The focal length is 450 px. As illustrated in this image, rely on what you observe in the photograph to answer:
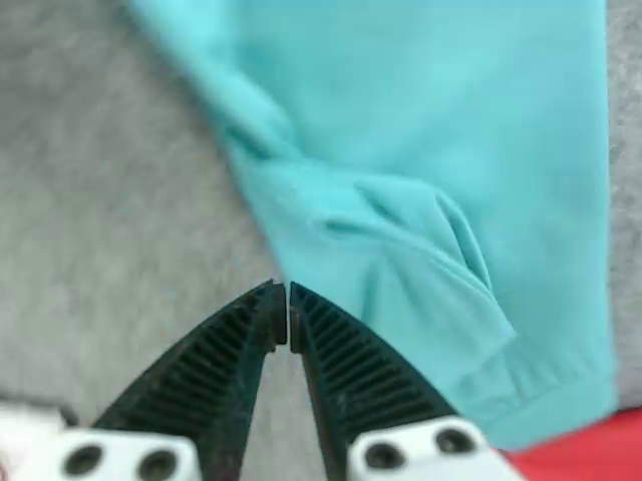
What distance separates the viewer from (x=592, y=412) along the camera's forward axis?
20.4 centimetres

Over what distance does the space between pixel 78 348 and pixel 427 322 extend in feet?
0.507

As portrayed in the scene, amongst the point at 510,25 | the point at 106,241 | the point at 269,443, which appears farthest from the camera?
the point at 269,443

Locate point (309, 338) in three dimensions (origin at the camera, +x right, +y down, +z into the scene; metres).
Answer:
(-0.001, 0.024, 0.109)

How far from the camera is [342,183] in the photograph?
16.8cm

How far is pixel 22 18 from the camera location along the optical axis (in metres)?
0.149

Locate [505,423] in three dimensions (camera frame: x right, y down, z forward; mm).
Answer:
(83, 82, 201)

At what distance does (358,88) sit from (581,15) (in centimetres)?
7.7

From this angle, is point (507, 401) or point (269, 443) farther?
point (269, 443)

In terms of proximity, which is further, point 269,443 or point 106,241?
point 269,443

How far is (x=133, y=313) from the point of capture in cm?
19.9

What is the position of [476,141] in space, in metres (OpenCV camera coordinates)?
(0.060, -0.035, 0.169)

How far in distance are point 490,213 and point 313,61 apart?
8.9cm

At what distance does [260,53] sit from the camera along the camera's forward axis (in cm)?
15.6

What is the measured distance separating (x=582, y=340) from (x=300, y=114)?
0.493 feet

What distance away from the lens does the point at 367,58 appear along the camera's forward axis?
15.7 cm

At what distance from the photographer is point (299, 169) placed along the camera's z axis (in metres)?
0.165

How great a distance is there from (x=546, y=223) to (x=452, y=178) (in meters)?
0.043

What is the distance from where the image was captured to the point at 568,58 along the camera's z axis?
0.158 m

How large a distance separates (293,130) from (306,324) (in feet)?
0.262

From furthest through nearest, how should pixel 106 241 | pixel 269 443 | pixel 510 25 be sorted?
pixel 269 443 → pixel 106 241 → pixel 510 25

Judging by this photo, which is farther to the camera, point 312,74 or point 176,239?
point 176,239

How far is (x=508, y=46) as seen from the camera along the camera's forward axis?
15.6cm
